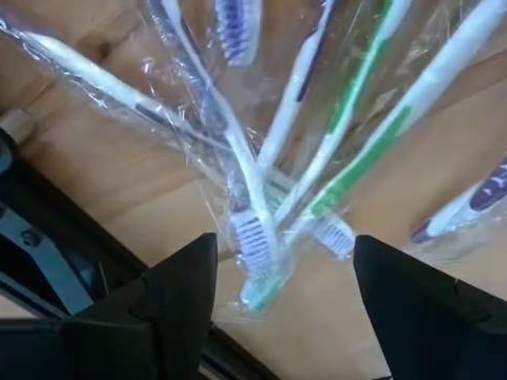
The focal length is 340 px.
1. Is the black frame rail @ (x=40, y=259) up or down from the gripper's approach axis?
Down
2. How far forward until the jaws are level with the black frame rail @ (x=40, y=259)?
4.2 cm
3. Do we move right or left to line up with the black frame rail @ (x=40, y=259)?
Left
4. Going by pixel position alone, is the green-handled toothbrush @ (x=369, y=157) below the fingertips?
No
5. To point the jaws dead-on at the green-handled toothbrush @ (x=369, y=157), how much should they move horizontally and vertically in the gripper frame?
3.7 cm right, then 2.1 cm up
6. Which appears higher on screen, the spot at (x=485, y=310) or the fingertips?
The fingertips
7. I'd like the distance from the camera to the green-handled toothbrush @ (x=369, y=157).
13.8 cm
